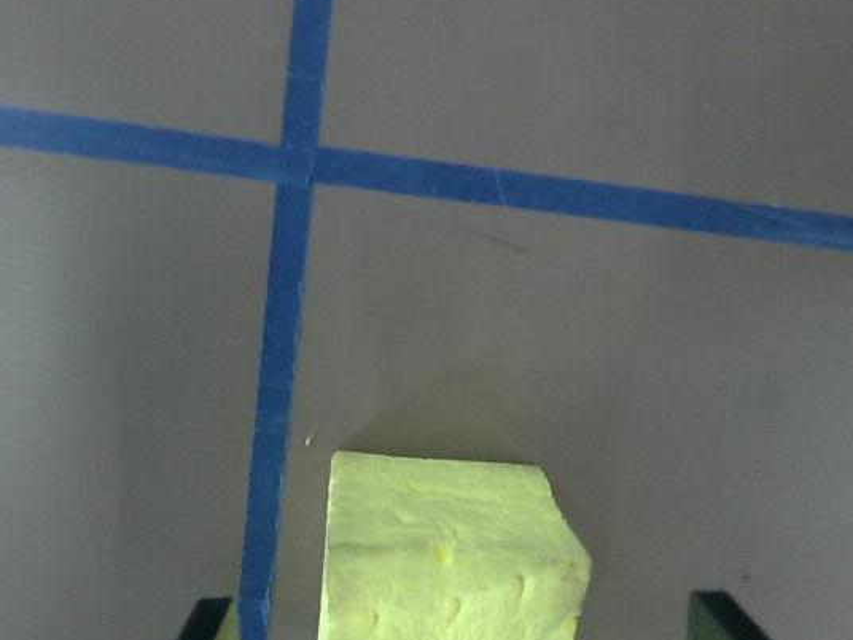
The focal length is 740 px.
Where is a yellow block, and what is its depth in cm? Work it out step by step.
Location: (455, 567)
Endpoints: (324, 589), (579, 608)
Apparent size = √((579 - 324)² + (608 - 589)²) = 256 px
True size ≈ 5.8 cm
Depth = focal length · true size / apparent size = 740 · 5.8 / 256 = 16.8 cm
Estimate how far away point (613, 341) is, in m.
0.215
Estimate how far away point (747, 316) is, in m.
0.216
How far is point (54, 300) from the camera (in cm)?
20.3
